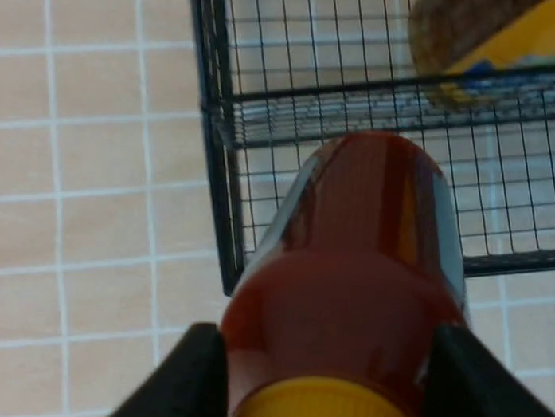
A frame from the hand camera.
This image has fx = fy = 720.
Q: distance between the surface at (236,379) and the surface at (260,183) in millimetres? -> 285
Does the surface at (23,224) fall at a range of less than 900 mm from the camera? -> Yes
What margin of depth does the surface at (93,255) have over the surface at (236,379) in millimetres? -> 279
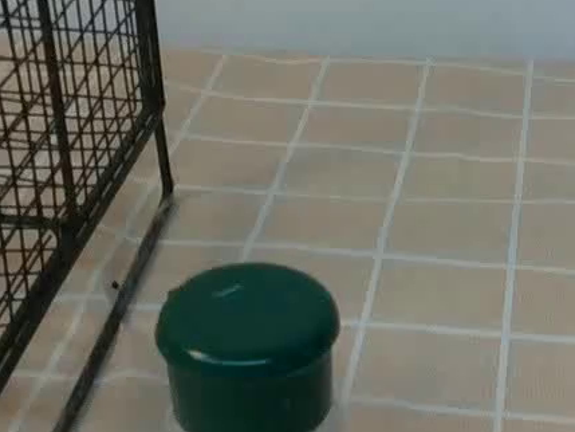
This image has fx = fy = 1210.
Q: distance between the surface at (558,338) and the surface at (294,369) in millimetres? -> 179
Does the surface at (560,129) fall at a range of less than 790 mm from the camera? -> Yes
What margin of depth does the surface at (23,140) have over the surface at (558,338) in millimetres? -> 138
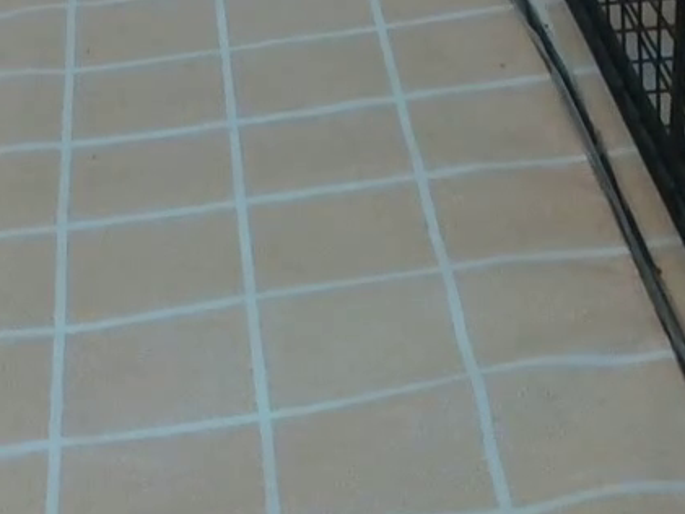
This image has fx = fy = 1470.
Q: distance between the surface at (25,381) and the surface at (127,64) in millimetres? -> 141
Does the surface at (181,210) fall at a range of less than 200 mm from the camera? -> No
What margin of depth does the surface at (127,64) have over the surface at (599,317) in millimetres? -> 109
